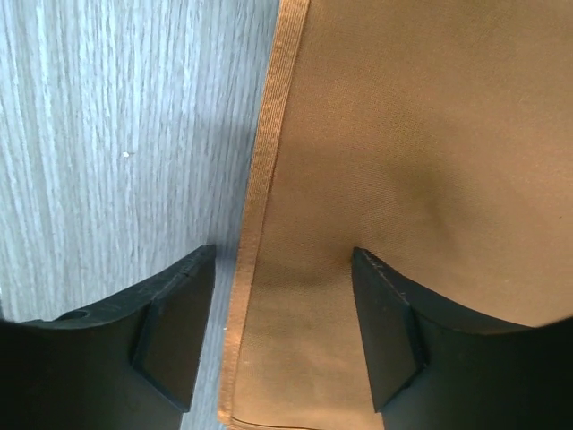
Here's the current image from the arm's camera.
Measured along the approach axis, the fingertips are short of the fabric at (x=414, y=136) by 2.2 centimeters.
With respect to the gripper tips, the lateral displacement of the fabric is 4.9 centimeters right.
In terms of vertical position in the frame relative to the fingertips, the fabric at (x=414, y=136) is further up.
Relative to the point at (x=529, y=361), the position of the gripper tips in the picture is higher.
